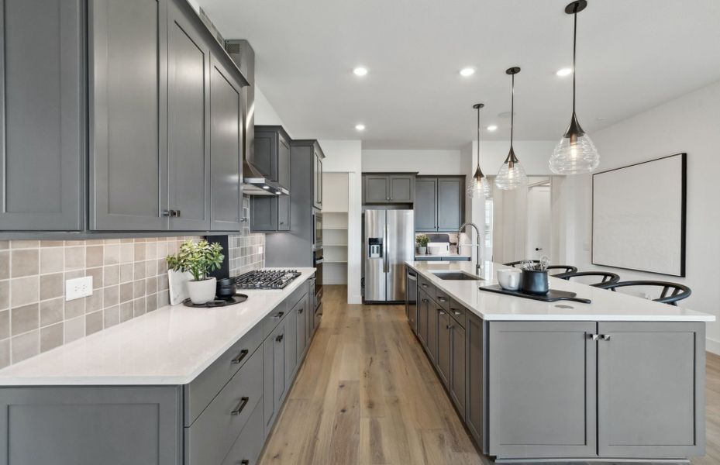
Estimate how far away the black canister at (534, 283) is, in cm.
210.5
